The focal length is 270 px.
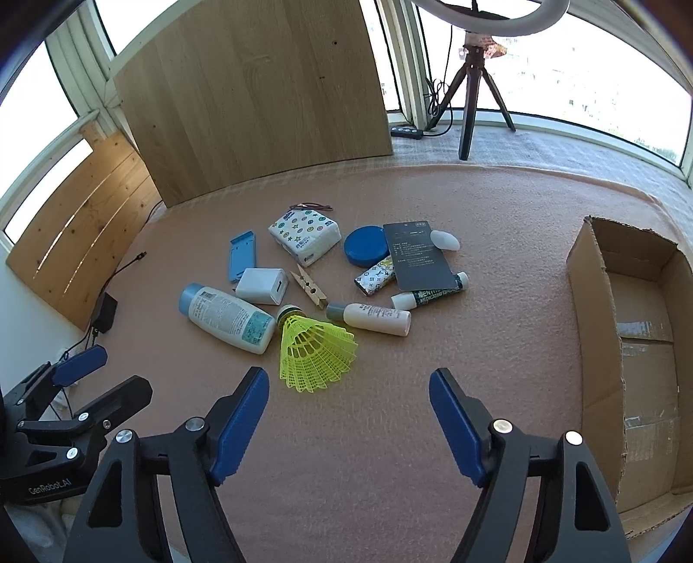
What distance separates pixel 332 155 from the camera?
0.40 meters

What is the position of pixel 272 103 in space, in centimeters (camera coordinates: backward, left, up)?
(-33.8, 12.3, 32.3)

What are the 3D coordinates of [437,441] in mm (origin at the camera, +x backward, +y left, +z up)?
(-166, -64, -101)

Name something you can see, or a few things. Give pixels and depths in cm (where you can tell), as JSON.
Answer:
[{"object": "cardboard box", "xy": [641, 347]}, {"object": "yellow shuttlecock", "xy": [314, 351], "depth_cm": 21.0}]

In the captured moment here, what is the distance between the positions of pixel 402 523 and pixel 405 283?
0.19 m

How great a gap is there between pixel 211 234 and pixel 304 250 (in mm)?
221

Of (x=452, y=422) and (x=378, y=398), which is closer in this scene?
(x=452, y=422)

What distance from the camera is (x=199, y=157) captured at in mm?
426

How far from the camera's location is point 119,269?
1.491 ft

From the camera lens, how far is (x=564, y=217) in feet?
0.78

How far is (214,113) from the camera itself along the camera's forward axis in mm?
353

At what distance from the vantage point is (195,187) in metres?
0.48

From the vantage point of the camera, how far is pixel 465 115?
0.984 feet

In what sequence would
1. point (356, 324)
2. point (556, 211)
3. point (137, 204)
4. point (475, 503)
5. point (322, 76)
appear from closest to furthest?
point (475, 503)
point (356, 324)
point (556, 211)
point (322, 76)
point (137, 204)

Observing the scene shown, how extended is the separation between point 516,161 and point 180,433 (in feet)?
1.57

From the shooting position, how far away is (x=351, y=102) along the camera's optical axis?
0.33 meters

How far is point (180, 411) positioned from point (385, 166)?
0.42 metres

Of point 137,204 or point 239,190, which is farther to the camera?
point 137,204
